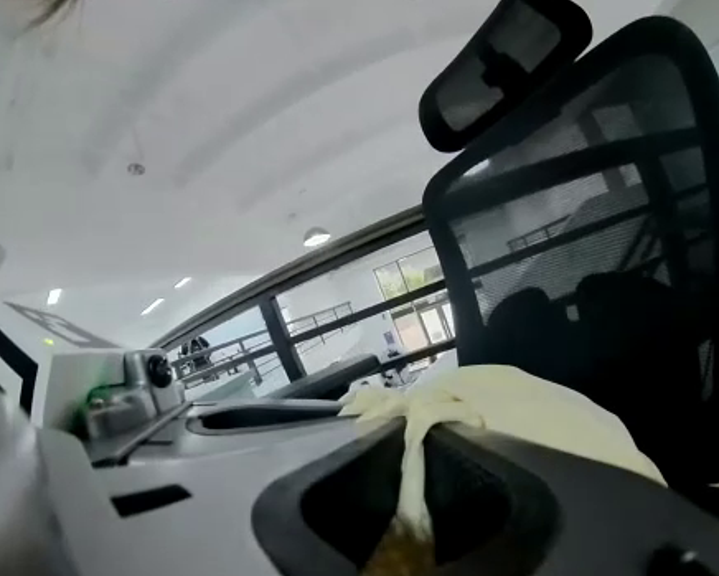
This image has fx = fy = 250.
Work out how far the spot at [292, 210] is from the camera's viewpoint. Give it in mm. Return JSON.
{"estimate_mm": 5894}
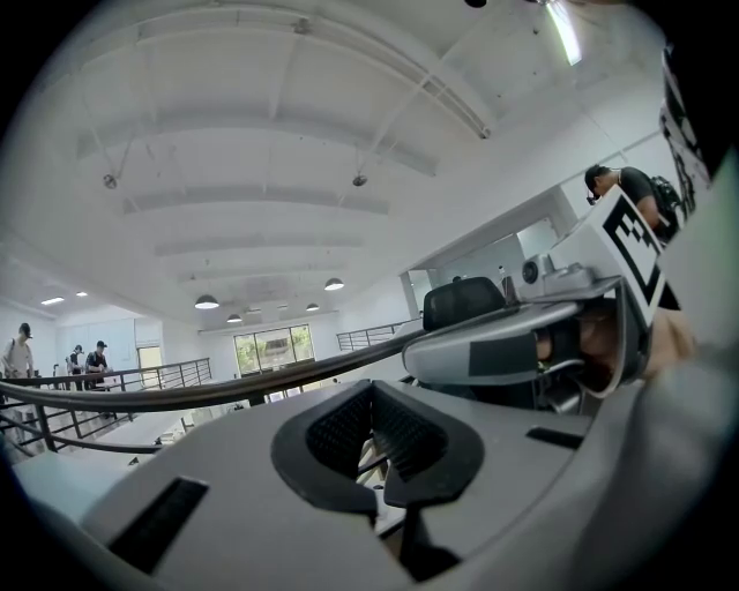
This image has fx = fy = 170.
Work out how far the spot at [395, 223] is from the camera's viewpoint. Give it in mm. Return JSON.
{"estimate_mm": 4070}
